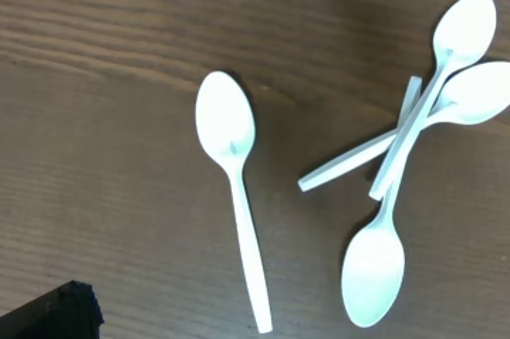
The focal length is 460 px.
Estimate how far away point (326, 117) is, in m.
0.32
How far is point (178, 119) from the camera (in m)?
0.31
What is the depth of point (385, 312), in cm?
28.6
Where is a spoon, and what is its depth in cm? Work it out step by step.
Position in the image: (225, 121)
Endpoints: (215, 73), (266, 330)
Size in pixels = √((266 - 215)² + (330 - 73)²) = 262 px
Real size ≈ 16.7 cm
Depth = focal length × real size / size in pixels = 460 × 16.7 / 262 = 29.3 cm
